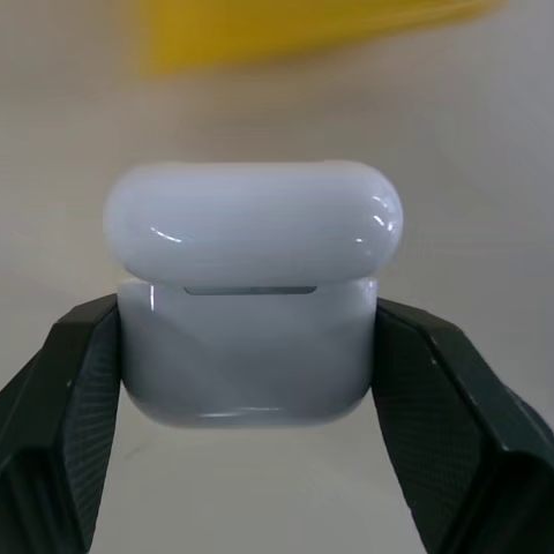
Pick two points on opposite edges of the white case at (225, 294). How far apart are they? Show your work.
Actual size ≈ 4.8 cm
Edges: (118, 296), (376, 293)
Size in pixels = √((376 - 118)² + (296 - 293)²) = 258 px
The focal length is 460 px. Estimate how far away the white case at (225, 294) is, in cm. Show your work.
Distance from the camera = focal length · actual size / size in pixels = 460 · 4.8 / 258 = 8.6 cm
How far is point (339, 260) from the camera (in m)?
0.076
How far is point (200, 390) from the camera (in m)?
0.085
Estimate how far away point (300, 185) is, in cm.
7.4
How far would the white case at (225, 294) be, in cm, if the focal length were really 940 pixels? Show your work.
Distance from the camera = focal length · actual size / size in pixels = 940 · 4.8 / 258 = 17.5 cm
